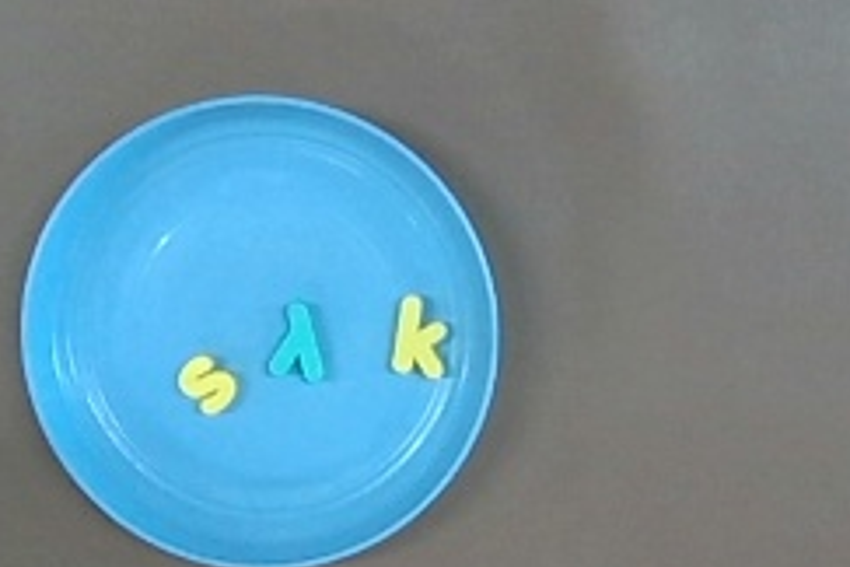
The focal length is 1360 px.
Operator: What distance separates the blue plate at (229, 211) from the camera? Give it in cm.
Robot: around 57.2 cm
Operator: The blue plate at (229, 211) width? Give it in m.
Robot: around 0.198 m
